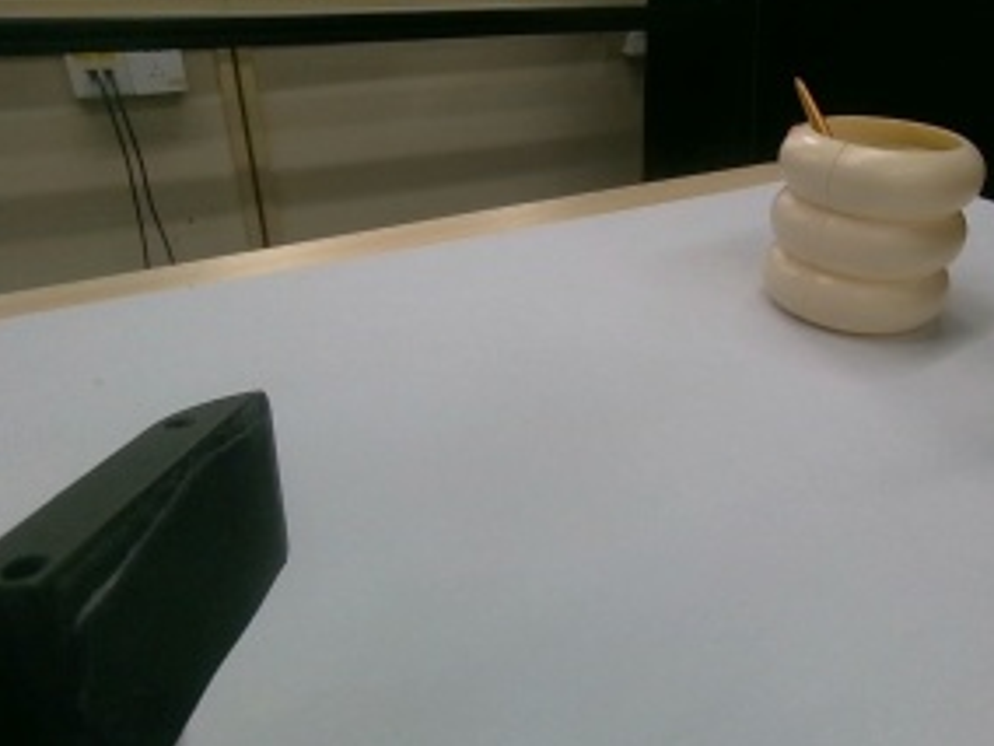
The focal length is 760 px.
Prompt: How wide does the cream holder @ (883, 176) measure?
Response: Close to 9.9 centimeters.

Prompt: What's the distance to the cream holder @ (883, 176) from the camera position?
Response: I'd estimate 36.4 centimeters.

